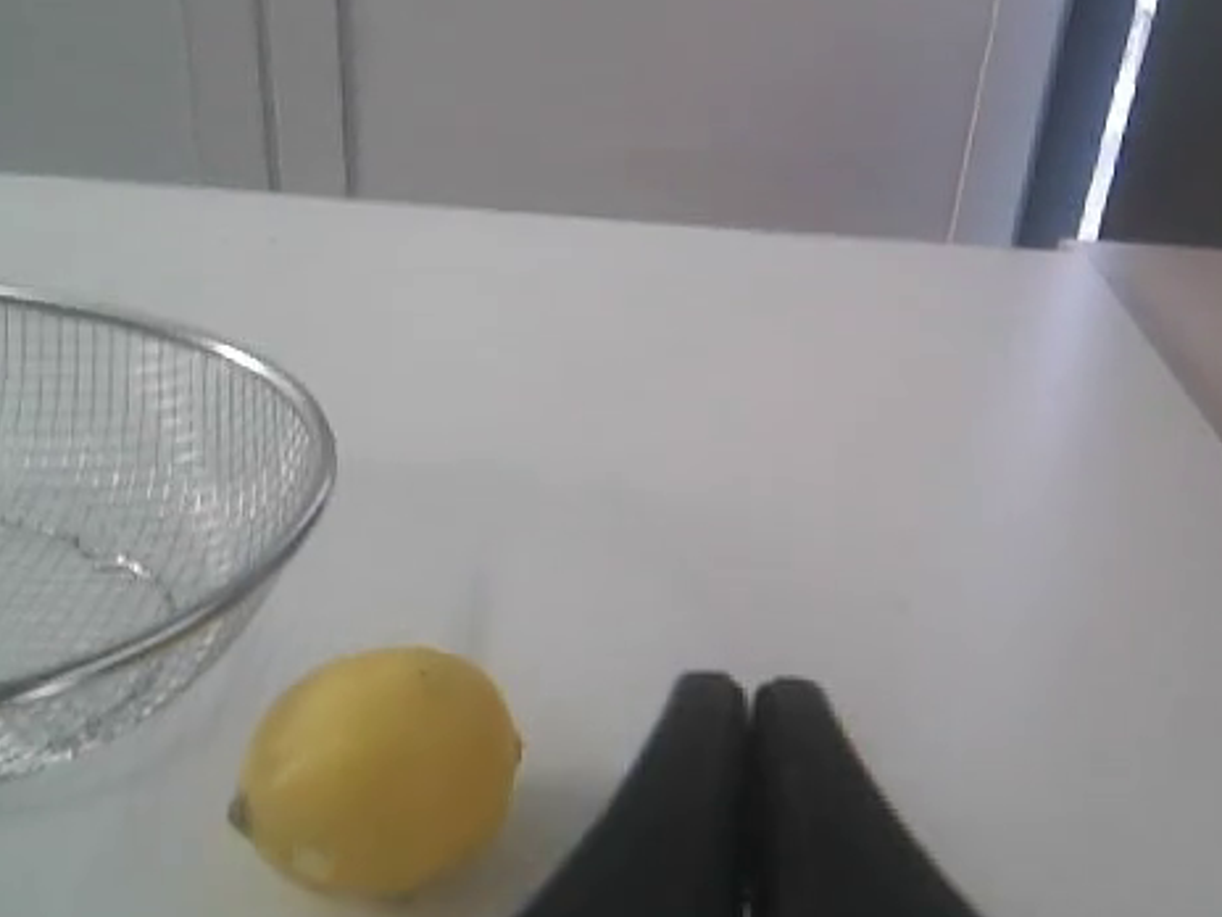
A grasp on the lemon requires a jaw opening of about 61 millimeters.
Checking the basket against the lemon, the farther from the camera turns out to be the basket.
